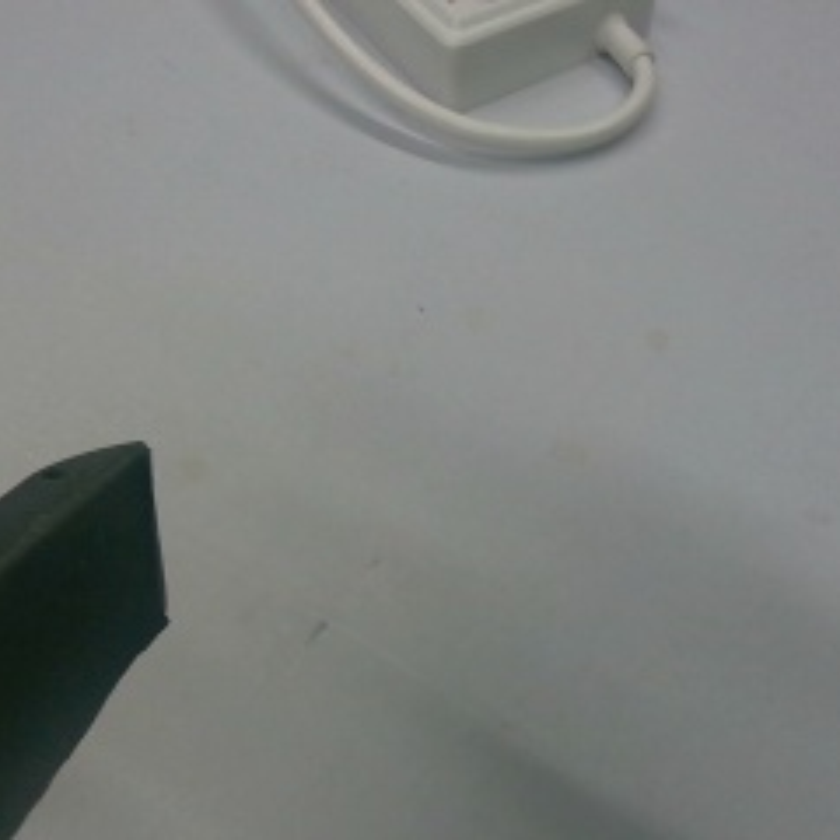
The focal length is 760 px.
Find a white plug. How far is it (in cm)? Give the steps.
Position in the image: (470, 47)
Endpoints: (365, 78), (652, 78)
Size in the image = 652 - 365 = 287 px
Physical size ~ 9.1 cm
Distance from the camera = focal length * physical size / size in the image = 760 * 9.1 / 287 = 24.1 cm
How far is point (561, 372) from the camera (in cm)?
19.2
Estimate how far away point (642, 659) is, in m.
0.155
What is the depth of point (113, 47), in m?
0.264
